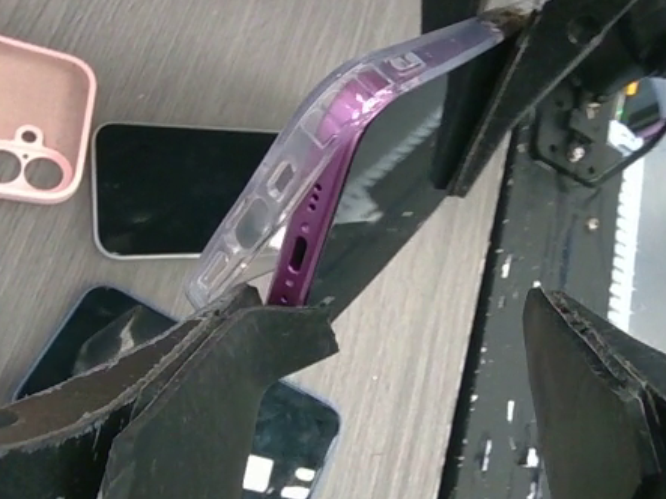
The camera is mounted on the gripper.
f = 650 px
### Need depth of the phone at x=352, y=149 from the camera.
Somewhere near 13.9 cm.

### The spot at x=84, y=154 from the phone at x=352, y=149, distance?
About 22.4 cm.

### How far into the scene is the spot at x=47, y=305, counting from the camera?
About 31.6 cm.

### The spot at x=84, y=154 is how far from the camera?
The camera is 32.5 cm from the spot at x=84, y=154.

### I want to know how far the spot at x=558, y=352 is from the camera.
Estimated at 11.5 cm.

### I want to know how far the spot at x=212, y=226 is from the camera.
Looks like 34.8 cm.

### Who is nearer to the camera, the spot at x=72, y=417 or the spot at x=360, y=387?
It's the spot at x=72, y=417.

### Tell me the distance from the viewpoint to the spot at x=499, y=424.
Estimated at 40.8 cm.

